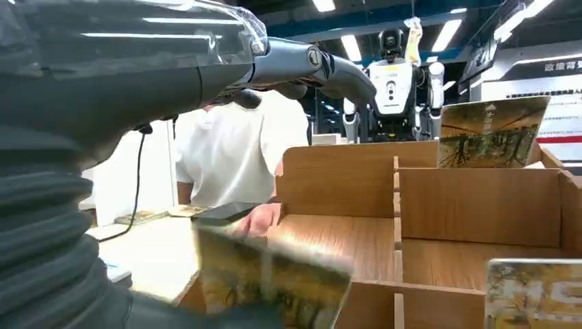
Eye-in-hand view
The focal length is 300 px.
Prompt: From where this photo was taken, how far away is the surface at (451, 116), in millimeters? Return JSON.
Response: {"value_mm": 180}

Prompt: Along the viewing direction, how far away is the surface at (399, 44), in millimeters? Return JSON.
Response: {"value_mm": 1950}

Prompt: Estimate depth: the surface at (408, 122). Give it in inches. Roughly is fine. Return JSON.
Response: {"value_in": 78}

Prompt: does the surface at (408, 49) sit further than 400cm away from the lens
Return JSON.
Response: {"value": false}

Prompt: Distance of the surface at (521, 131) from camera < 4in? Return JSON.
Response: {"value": false}

